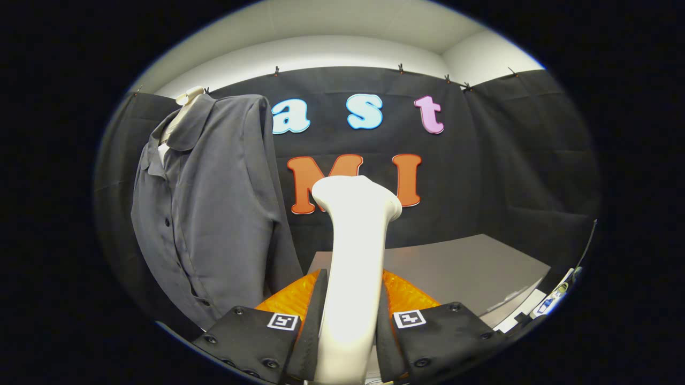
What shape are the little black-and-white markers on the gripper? The markers are square.
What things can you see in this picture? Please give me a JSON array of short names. ["grey shirt", "white handheld object", "colourful letters", "black curtain", "grey tabletop", "gripper fingers"]
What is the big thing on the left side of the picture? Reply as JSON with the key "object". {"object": "grey button-up shirt"}
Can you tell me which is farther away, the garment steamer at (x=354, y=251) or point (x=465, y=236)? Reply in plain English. Point (x=465, y=236) is further.
